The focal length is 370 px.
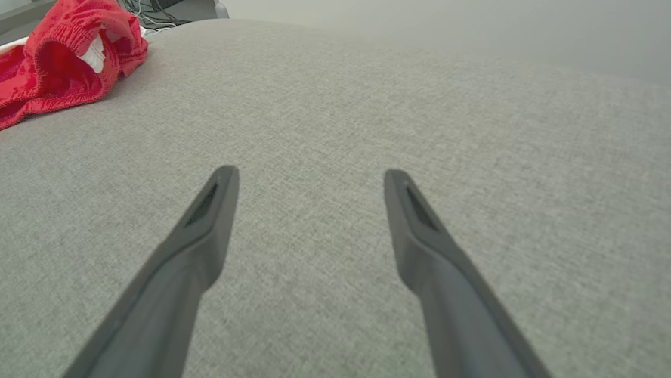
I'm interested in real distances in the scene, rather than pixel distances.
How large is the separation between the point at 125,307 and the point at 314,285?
0.09 meters

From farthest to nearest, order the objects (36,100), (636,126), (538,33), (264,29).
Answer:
(538,33) → (264,29) → (36,100) → (636,126)

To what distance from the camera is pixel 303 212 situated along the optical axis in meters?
0.17

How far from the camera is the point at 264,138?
8.76 inches

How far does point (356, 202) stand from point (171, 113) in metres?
0.17

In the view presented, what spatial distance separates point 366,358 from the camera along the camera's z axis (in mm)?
124

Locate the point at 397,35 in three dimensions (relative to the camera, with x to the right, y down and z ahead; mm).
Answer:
(108, -270, 636)

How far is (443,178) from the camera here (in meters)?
0.18

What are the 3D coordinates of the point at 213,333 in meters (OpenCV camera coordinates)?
(-0.045, 0.052, 0.136)

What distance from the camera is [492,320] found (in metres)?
0.07

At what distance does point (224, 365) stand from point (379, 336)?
53mm

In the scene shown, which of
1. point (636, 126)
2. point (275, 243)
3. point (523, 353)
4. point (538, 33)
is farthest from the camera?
point (538, 33)

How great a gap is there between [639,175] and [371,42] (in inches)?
9.91

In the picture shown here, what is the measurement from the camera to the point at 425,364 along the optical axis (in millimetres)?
120

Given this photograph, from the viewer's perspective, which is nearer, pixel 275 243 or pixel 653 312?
pixel 653 312

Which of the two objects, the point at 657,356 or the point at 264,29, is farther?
the point at 264,29

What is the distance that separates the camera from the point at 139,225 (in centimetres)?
18.0

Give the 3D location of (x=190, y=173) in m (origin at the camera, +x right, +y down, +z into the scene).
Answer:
(-0.083, -0.009, 0.205)

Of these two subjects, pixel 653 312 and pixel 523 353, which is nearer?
pixel 523 353

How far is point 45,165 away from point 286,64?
0.641 feet

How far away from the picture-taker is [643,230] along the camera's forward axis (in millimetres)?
145

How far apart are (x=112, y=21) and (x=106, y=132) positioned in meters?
0.10

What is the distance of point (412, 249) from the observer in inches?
3.37
